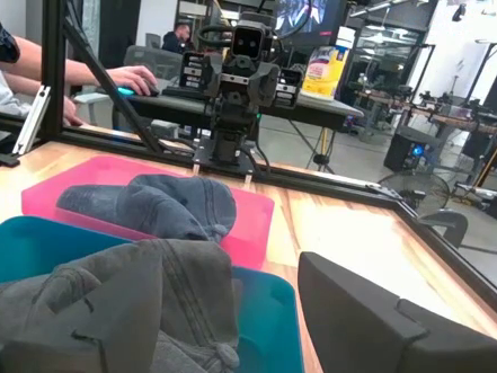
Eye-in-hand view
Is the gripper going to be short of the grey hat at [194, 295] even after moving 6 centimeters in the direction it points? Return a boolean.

true

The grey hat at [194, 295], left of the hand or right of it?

left

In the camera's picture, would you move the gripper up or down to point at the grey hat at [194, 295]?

down

